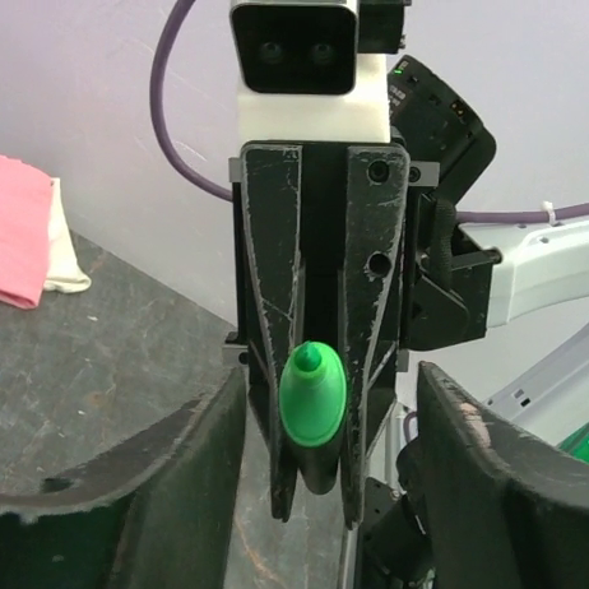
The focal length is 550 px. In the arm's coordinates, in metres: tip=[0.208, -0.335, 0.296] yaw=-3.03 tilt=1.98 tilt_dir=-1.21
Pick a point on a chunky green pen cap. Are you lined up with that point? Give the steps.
Chunky green pen cap: pixel (311, 381)
Where the gripper would land if lowered straight down: (284, 448)
Offset right in the image ≈ -0.008 m (measured parallel to the ground, though from here the point appears right of the landing spot)
Offset up in the image ≈ -0.016 m (measured parallel to the ground, though from here the point appears above the landing spot)
Image right, in the arm's axes = (cos(yaw), sin(yaw)) = (cos(-3.03), sin(-3.03)) = (-0.994, -0.111)
Image up, in the arm's axes = (-sin(yaw), cos(yaw)) = (0.111, -0.994)
Move = offset right · image right + offset up · image up = -0.008 · (-0.994, -0.111) + (-0.016) · (0.111, -0.994) = (0.006, 0.017) m
Goal = tip + move = (0.208, -0.335) + (0.006, 0.017) = (0.214, -0.318) m
Distance to move = √(0.006² + 0.017²) = 0.018 m
Lined up (within 0.02 m)? 0.018 < 0.02, so yes
